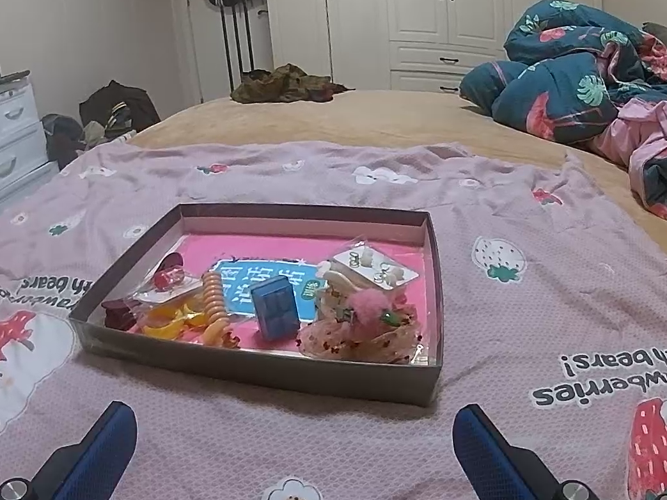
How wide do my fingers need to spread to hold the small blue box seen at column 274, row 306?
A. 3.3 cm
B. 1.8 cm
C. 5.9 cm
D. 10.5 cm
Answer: A. 3.3 cm
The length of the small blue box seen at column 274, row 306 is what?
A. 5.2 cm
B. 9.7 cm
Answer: A. 5.2 cm
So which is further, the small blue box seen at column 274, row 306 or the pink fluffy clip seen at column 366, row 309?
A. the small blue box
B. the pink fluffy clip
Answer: A. the small blue box
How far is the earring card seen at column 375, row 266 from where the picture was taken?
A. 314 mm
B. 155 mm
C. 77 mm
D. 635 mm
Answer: A. 314 mm
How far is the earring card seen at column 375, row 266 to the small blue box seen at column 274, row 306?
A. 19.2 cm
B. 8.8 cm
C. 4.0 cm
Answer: B. 8.8 cm
